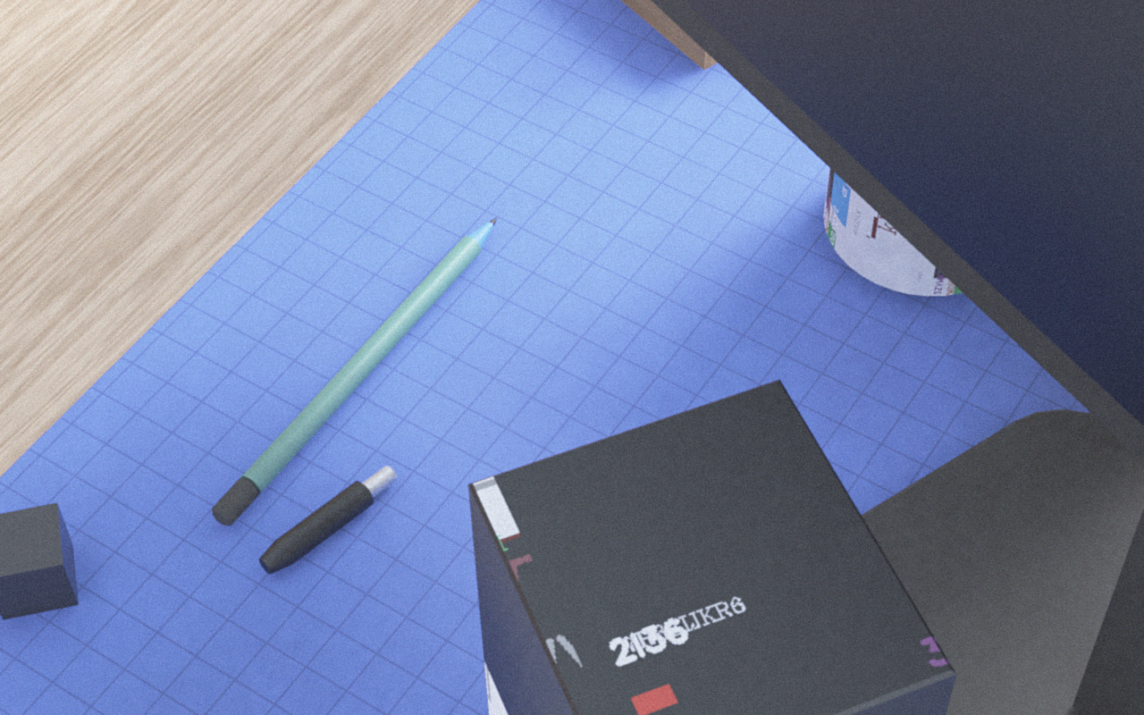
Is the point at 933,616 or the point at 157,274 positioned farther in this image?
the point at 157,274

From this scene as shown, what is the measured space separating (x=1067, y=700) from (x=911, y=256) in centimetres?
15.3

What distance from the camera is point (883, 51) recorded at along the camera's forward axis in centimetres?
47.0

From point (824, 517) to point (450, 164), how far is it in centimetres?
34.9

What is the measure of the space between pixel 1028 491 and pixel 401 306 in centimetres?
20.3

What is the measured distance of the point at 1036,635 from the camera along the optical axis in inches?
22.55

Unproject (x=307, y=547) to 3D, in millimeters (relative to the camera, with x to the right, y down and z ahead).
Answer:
(-77, 56, 600)

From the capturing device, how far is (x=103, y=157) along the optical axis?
3.690ft

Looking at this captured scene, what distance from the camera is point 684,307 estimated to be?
66.2cm

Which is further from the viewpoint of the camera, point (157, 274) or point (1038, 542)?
point (157, 274)

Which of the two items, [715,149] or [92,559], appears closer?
[92,559]

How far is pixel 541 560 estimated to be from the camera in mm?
374

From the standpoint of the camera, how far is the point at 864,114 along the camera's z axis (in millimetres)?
490

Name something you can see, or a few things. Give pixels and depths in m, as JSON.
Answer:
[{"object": "pen", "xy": [349, 378], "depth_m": 0.636}]

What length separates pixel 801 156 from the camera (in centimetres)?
70.4

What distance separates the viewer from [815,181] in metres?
0.696

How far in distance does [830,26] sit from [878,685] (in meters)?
0.186

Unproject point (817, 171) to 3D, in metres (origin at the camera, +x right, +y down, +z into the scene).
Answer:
(0.084, -0.064, 0.699)
